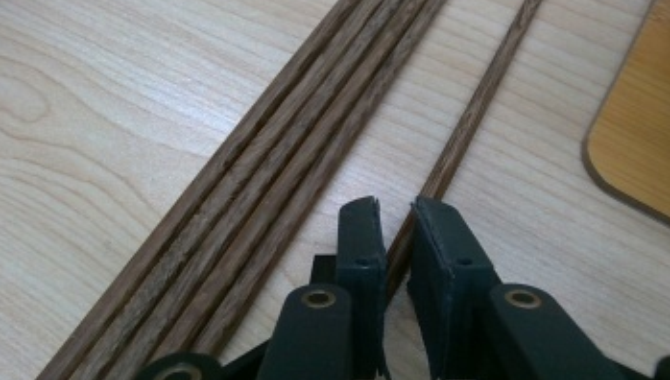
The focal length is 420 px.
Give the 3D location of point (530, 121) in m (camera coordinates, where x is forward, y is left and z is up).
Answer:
(0.124, -0.060, 0.021)

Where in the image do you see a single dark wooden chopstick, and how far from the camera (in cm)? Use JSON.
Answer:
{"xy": [488, 81], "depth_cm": 12.9}

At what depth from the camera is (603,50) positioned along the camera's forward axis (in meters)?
0.13

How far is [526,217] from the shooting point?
115mm

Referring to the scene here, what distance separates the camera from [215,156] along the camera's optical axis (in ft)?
0.40

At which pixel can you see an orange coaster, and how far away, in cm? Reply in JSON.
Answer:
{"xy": [661, 139], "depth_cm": 11.7}

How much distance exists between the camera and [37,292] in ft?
0.38

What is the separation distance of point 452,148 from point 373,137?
0.02 m

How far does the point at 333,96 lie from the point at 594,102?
0.08m

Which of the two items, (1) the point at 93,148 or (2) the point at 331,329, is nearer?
(2) the point at 331,329

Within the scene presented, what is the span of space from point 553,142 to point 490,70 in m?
0.03

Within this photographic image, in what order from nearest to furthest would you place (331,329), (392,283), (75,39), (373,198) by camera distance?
1. (331,329)
2. (392,283)
3. (373,198)
4. (75,39)

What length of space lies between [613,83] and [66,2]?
181 mm

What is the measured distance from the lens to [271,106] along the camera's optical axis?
12.6cm

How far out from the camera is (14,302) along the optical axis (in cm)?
11.4

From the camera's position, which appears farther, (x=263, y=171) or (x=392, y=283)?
(x=263, y=171)

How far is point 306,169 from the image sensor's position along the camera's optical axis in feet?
0.39

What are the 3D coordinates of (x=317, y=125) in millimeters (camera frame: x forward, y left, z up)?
(122, 5, 19)

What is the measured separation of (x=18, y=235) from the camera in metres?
0.12
